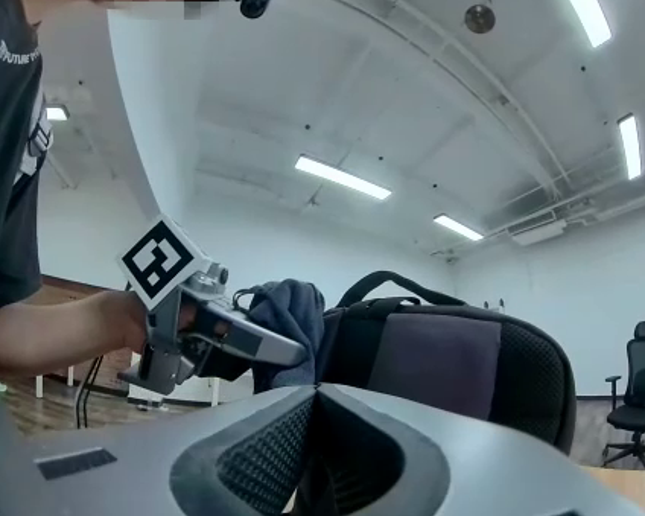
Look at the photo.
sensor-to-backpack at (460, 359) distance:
13 centimeters
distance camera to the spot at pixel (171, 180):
210 centimeters
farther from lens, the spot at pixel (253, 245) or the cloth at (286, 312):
The spot at pixel (253, 245)
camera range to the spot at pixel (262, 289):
22 centimeters
